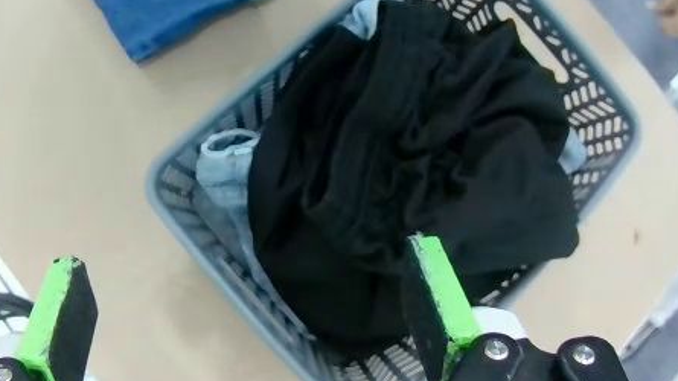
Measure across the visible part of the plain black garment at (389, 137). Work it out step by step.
Real size ≈ 19.6 cm
Opposite edges: (334, 28), (468, 290)
Apparent size = √((468 - 334)² + (290 - 28)²) = 294 px
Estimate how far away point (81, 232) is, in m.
0.447
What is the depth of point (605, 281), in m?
0.452
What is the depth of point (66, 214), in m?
0.449
